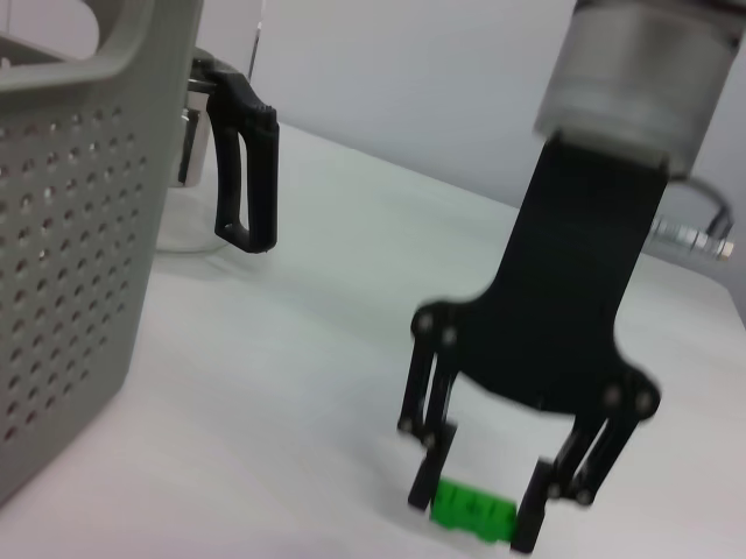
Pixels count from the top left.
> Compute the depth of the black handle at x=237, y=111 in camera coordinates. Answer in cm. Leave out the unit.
42.4
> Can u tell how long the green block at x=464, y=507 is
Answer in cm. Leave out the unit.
3.2
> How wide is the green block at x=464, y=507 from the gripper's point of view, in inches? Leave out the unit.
0.6
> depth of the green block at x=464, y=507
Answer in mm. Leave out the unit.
285
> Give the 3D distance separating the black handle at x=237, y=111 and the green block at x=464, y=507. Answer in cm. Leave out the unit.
26.4
